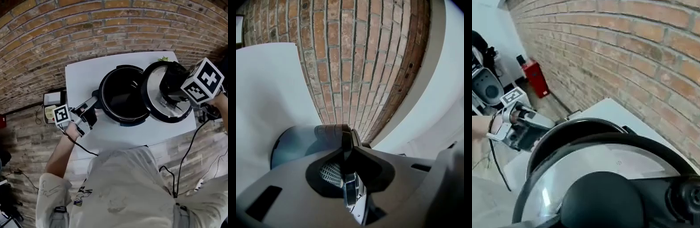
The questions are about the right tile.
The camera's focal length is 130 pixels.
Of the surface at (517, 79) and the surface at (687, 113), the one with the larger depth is the surface at (517, 79).
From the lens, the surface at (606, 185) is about eighty-four millimetres away.
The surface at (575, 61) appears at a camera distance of eight hundred sixty-six millimetres.
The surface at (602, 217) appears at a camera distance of seventy millimetres.
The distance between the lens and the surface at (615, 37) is four hundred eighty-two millimetres.
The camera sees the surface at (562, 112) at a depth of one thousand seven hundred seventy millimetres.
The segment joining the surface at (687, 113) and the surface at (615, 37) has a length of three hundred sixty-seven millimetres.
